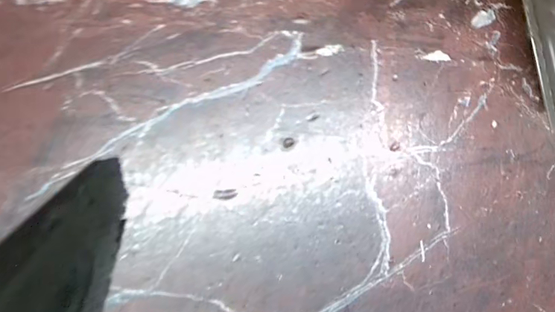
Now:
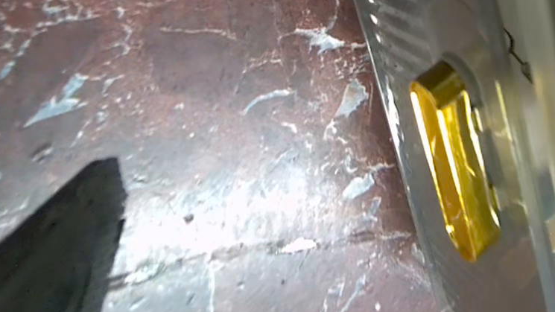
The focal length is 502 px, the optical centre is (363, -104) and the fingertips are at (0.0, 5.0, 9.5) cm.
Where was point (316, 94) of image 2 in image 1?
out of view
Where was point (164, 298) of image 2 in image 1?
[341, 71]
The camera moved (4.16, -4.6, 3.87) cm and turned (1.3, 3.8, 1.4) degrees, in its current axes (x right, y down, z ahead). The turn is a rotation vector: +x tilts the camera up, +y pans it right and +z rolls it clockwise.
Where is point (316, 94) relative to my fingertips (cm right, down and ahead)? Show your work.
Match in image 1: out of view, so can't triangulate
Depth: about 17.6 cm
Right of the camera: about -1.7 cm
Down from the camera: about 6.5 cm
Offset = (right, down, depth) - fingertips = (-1.7, 6.5, 17.6) - (0.0, 5.0, 9.5) = (-1.7, 1.5, 8.1) cm
If I closed now, would that point be between the fingertips? no
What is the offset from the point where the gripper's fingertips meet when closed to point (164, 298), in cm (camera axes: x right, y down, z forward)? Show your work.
Match in image 1: (341, 71)
Lens distortion: small
Corrected for the turn = (341, 71) rotated by (-1.3, -3.8, -1.4) degrees = (312, 86)
Shift in y = 86 - 298 = -212 px
Pixels from centre = 86 - (-104) = 190 px
Depth = (focal length * move down - pixels from centre * move ahead) / shift = (502 * (-4.6) - 190 * 3.87) / (-212) = (-2309.2 - 735.3) / (-212) = -3044.5 / (-212) = 14.4 cm
Right of the camera: about -5.7 cm
Down from the camera: about 10.9 cm
Offset = (right, down, depth) - fingertips = (-5.7, 10.9, 14.4) - (0.0, 5.0, 9.5) = (-5.7, 5.9, 4.9) cm
If I closed now, would that point be between the fingertips? no
